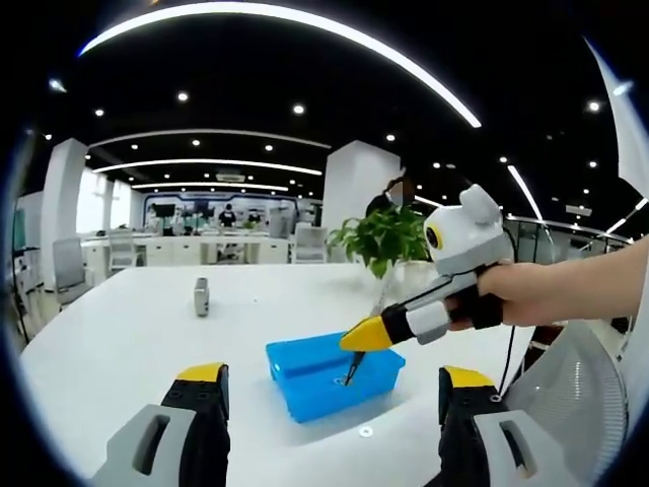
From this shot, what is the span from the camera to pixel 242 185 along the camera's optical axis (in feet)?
15.244

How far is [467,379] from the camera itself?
7.7 cm

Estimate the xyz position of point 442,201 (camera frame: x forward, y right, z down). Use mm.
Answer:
(4650, 2638, -1573)

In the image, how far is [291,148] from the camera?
3.972 metres

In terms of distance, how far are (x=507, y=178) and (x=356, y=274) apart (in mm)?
4368

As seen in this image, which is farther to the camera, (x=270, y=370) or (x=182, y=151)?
(x=182, y=151)

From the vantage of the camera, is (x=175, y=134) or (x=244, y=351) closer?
(x=244, y=351)

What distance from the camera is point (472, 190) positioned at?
157 millimetres

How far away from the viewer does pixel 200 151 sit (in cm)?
352.3

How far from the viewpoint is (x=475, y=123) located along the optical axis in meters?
1.534

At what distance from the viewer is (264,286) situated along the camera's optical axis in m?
0.738

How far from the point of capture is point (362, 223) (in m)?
0.752

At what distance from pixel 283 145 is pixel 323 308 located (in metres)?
4.241

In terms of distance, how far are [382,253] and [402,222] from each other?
0.132 m

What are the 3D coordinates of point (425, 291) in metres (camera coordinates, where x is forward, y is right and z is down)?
(0.203, 0.091, 0.027)

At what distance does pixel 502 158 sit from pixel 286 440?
4.263 m

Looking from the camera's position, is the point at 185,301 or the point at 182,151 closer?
the point at 185,301

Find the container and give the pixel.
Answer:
[308, 390]
